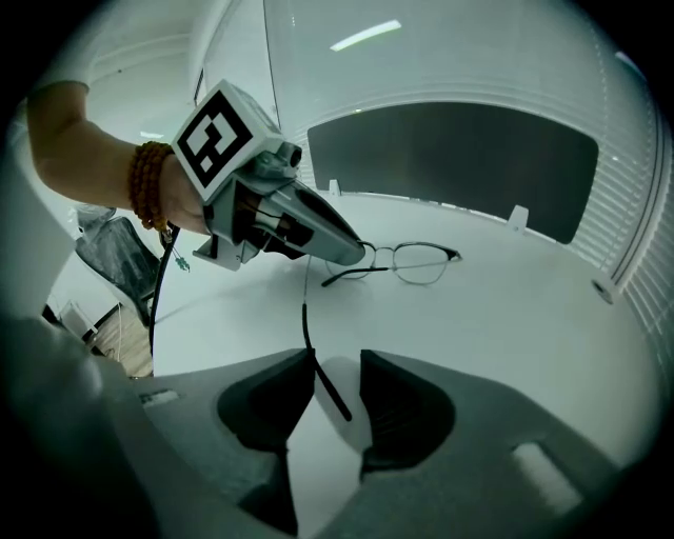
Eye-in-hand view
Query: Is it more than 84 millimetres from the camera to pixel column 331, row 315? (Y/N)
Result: Y
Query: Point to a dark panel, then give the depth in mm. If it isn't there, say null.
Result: column 454, row 157, 264 millimetres
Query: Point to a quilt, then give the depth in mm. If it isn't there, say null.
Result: null
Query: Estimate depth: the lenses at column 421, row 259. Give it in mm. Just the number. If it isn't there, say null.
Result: 209
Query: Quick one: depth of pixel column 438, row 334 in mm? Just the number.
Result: 124
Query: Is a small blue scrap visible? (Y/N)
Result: N
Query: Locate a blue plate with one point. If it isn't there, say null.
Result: null
